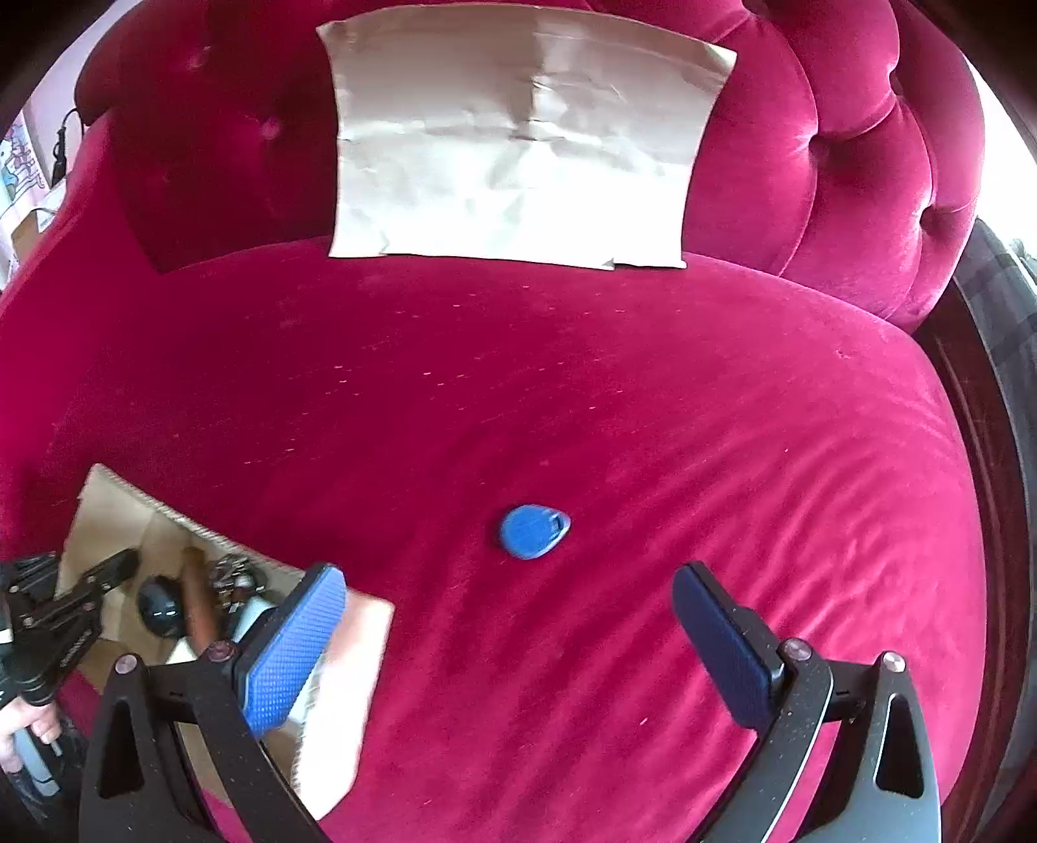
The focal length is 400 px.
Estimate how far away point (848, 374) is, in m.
0.25
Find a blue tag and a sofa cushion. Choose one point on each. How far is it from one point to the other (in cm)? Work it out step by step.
Blue tag: at (534, 531), depth: about 19.8 cm
Sofa cushion: at (648, 388), depth: about 23.8 cm
Difference in the image plane: about 10.9 cm
Depth difference = 23.8 - 19.8 = 4.0 cm
Total distance = sqrt(difference in the image plane^2 + depth difference^2) = sqrt(10.9^2 + 4.0^2) = 11.6 cm
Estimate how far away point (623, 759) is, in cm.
15.0
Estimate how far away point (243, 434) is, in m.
0.23
